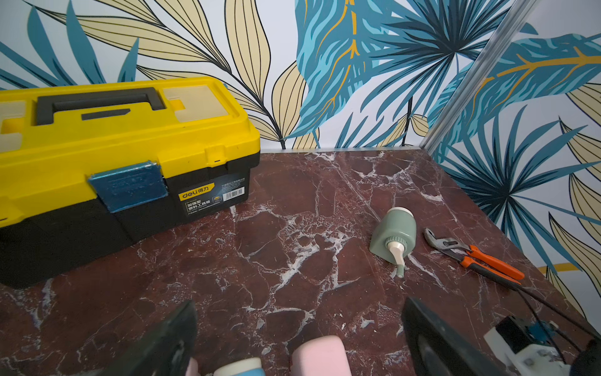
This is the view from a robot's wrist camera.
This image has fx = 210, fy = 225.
(1) Horizontal and vertical move so the jaws point at the pink sharpener at (320,354), in inches?
Solution: Right by 0.9 inches, down by 6.7 inches.
